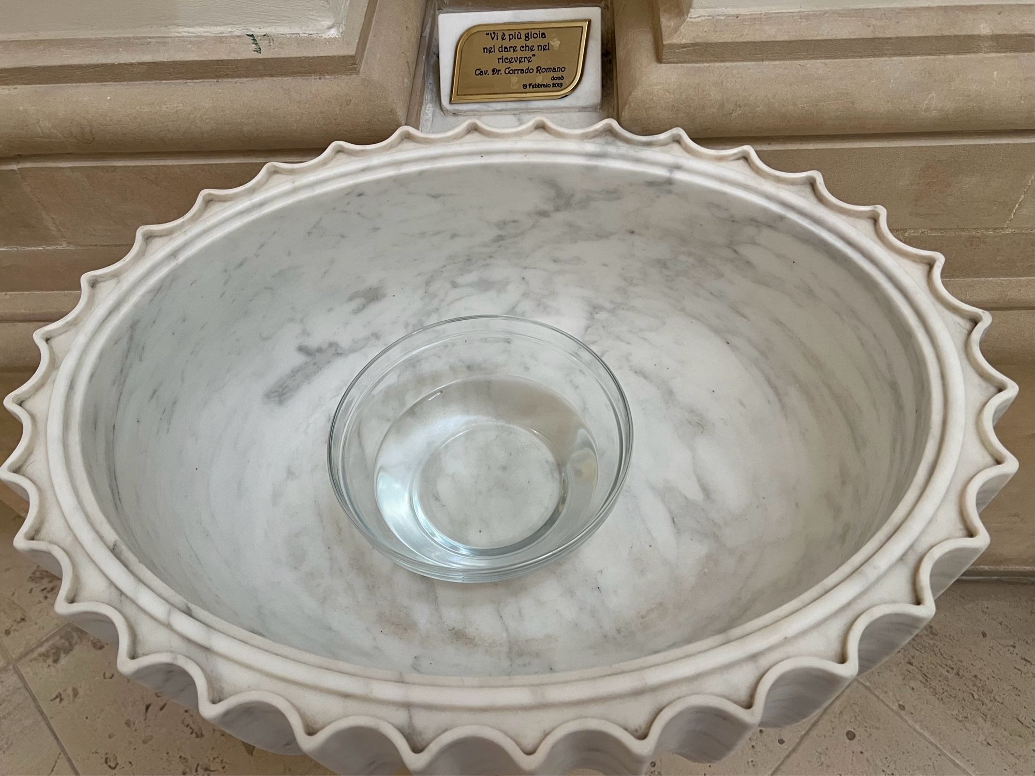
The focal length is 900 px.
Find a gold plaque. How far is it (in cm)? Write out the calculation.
Position in the image: (518, 61)
Opposite edges: (453, 73), (585, 48)
Apparent span = √((585 - 453)² + (73 - 48)²) = 134 px
True span ≈ 12.6 cm
Distance = focal length × true span / apparent span = 900 × 12.6 / 134 = 84.6 cm
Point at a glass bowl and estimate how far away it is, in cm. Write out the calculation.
Position in the image: (480, 448)
Opposite edges: (331, 477), (631, 419)
Apparent span = √((631 - 331)² + (477 - 419)²) = 306 px
True span ≈ 22.8 cm
Distance = focal length × true span / apparent span = 900 × 22.8 / 306 = 67.1 cm
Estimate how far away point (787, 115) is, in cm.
77.6
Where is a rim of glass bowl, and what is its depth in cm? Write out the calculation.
Position in the image: (403, 354)
Opposite edges: (327, 449), (631, 424)
Apparent span = √((631 - 327)² + (449 - 424)²) = 305 px
True span ≈ 22.1 cm
Distance = focal length × true span / apparent span = 900 × 22.1 / 305 = 65.2 cm
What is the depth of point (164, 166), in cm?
84.8
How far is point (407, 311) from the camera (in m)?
0.737
